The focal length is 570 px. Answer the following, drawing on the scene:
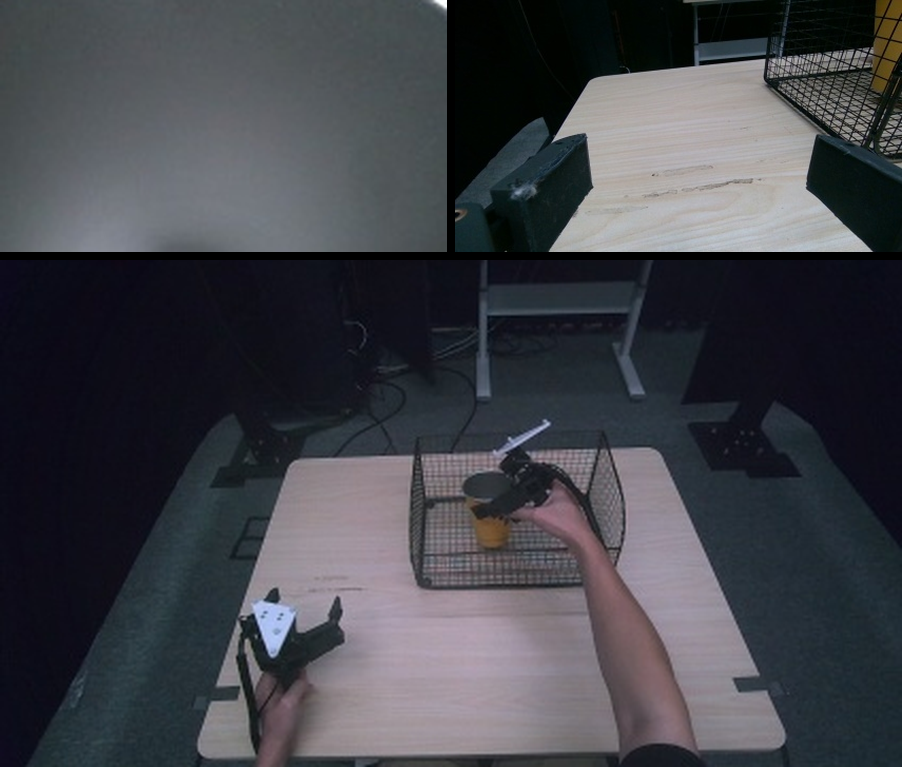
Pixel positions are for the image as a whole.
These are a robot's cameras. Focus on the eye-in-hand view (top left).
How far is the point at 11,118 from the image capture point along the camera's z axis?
3.28 inches

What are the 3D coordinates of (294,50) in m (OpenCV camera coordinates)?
(0.011, -0.012, 0.093)

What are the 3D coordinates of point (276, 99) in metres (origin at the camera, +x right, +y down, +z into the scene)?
(0.009, -0.004, 0.099)

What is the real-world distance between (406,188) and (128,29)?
49 mm

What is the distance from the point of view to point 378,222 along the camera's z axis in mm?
94

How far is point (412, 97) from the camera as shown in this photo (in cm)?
8.5

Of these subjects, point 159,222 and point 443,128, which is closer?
point 443,128

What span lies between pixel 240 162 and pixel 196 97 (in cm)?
1.8

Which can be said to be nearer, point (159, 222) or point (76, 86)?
point (76, 86)

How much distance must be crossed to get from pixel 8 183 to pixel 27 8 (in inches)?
1.07

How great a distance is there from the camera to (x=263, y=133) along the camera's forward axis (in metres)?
0.104

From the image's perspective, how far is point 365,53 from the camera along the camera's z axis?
88 millimetres

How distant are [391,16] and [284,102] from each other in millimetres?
23

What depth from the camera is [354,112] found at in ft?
0.305

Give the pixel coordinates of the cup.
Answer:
(227,193)

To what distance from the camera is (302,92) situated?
97 millimetres

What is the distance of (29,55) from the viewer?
0.082 meters
